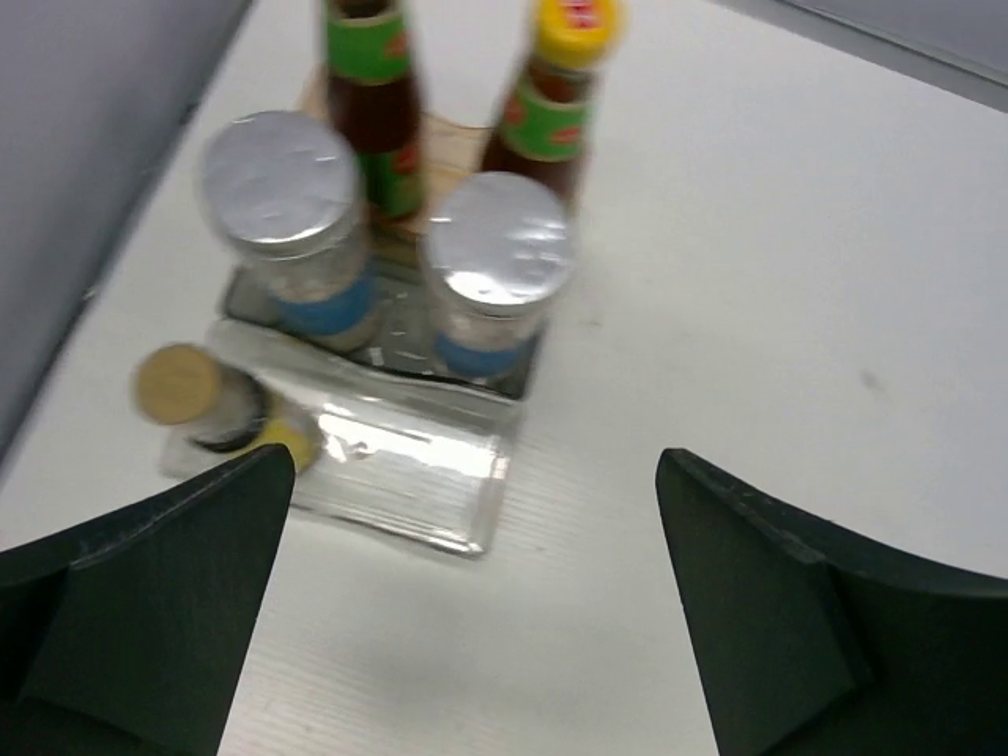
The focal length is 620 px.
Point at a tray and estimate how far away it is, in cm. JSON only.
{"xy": [415, 457], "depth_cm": 36.5}
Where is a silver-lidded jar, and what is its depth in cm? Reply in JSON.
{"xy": [281, 177], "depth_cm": 23.1}
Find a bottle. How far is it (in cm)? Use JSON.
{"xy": [372, 82], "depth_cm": 27.3}
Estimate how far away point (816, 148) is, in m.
0.46
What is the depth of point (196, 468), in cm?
35.0
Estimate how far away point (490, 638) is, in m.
0.35
